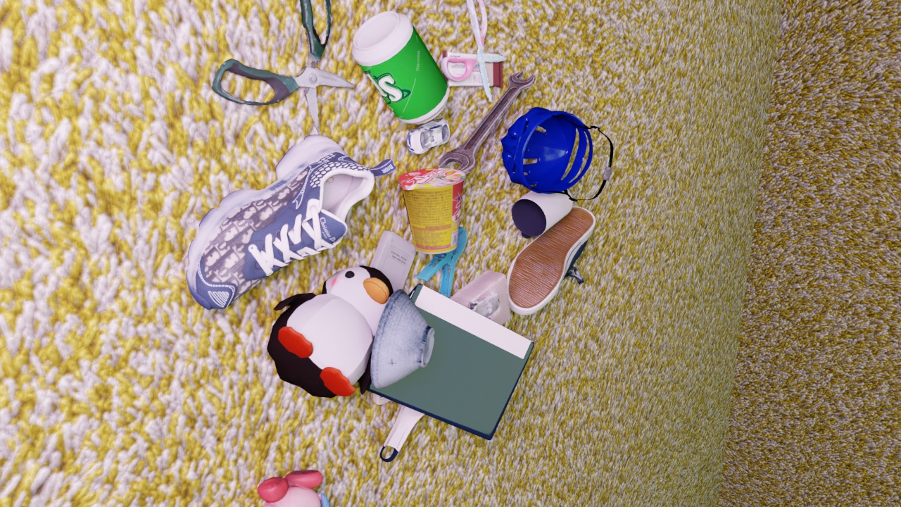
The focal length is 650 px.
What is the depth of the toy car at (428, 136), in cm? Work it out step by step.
Edge pixels: (407, 146), (449, 127)
Actual size ≈ 7.1 cm
Size in pixels = √((449 − 407)² + (146 − 127)²) = 46 px
Distance from the camera = focal length × actual size ÷ size in pixels = 650 × 7.1 ÷ 46 = 100.3 cm
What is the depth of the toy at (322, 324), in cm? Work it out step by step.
Edge pixels: (343, 269), (343, 396)
Actual size ≈ 17.2 cm
Size in pixels = 396 − 269 = 127 px
Distance from the camera = focal length × actual size ÷ size in pixels = 650 × 17.2 ÷ 127 = 88.0 cm
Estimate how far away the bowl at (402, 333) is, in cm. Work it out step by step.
Edge pixels: (405, 292), (374, 388)
Actual size ≈ 13.5 cm
Size in pixels = √((405 − 374)² + (388 − 292)²) = 101 px
Distance from the camera = focal length × actual size ÷ size in pixels = 650 × 13.5 ÷ 101 = 86.9 cm
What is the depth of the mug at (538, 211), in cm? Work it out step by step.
Edge pixels: (517, 228), (565, 194)
Actual size ≈ 11.4 cm
Size in pixels = √((565 − 517)² + (228 − 194)²) = 59 px
Distance from the camera = focal length × actual size ÷ size in pixels = 650 × 11.4 ÷ 59 = 125.6 cm
